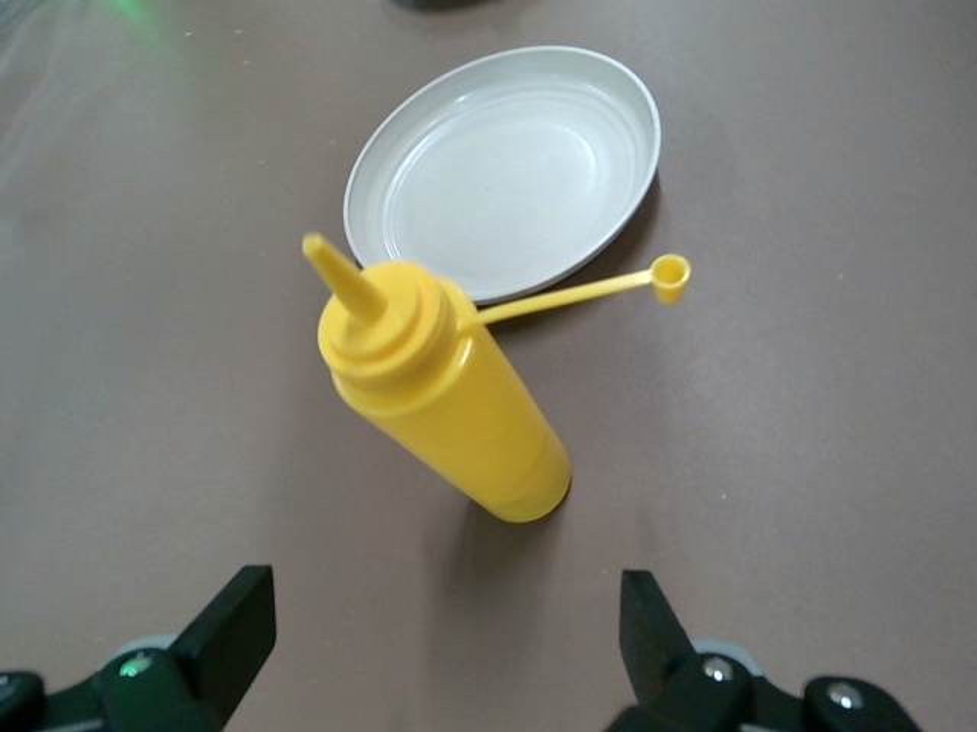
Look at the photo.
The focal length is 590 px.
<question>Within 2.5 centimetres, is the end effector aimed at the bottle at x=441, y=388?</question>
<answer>no</answer>
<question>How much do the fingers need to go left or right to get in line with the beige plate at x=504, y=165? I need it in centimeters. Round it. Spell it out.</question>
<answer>right two centimetres</answer>
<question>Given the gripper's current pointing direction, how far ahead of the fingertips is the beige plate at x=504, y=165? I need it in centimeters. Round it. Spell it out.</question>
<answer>twenty-three centimetres</answer>
